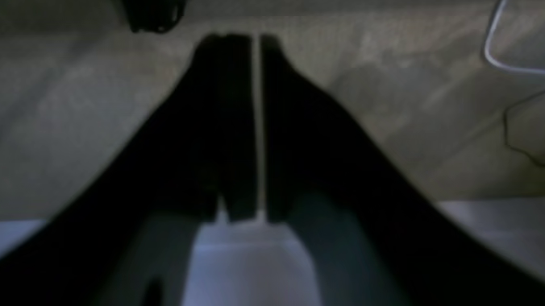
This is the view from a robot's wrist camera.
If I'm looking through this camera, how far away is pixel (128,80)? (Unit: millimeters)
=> It's roughly 774 millimeters from the lens.
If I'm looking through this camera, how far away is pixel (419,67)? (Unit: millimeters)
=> It's roughly 807 millimeters from the lens.
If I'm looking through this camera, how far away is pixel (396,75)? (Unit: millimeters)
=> It's roughly 819 millimeters from the lens.
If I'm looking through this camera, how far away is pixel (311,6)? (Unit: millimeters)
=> It's roughly 681 millimeters from the lens.
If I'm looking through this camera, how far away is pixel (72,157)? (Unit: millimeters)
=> It's roughly 940 millimeters from the lens.
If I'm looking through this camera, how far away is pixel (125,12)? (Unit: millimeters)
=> It's roughly 658 millimeters from the lens.
